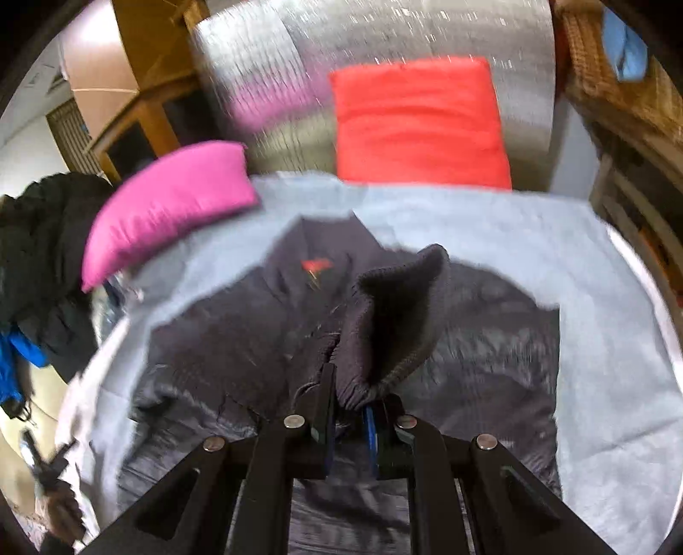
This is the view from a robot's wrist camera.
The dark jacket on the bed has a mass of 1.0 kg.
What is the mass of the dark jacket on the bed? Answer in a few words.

1.0 kg

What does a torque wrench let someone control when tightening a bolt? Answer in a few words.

How much torque is applied

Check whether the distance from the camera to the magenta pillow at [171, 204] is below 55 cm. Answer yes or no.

yes

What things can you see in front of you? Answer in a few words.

Dark jacket, pink pillow, red cushion, pale sheet, wicker basket

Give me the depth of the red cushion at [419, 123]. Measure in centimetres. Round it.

46 cm

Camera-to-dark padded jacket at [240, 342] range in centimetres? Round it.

27 cm

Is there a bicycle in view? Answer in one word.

No

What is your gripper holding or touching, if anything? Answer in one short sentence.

My gripper is at the raised sleeve of the dark jacket.

